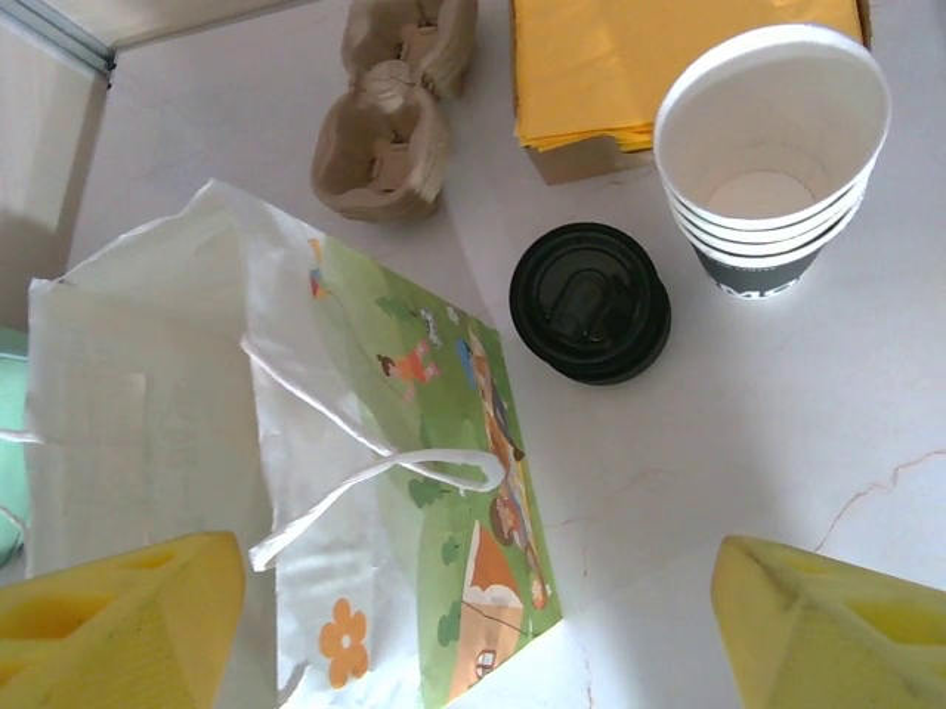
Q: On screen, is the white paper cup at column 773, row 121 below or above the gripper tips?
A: above
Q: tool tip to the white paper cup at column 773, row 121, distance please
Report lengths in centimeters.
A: 28.4
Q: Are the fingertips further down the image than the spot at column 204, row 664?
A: no
